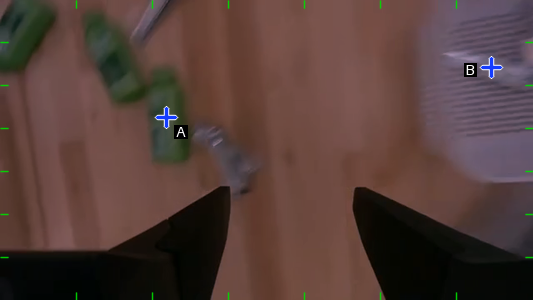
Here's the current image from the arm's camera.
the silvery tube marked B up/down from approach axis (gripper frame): Up 4.1 cm
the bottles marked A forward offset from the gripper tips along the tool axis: 17.2 cm
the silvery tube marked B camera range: 24.0 cm
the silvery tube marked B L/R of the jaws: Right
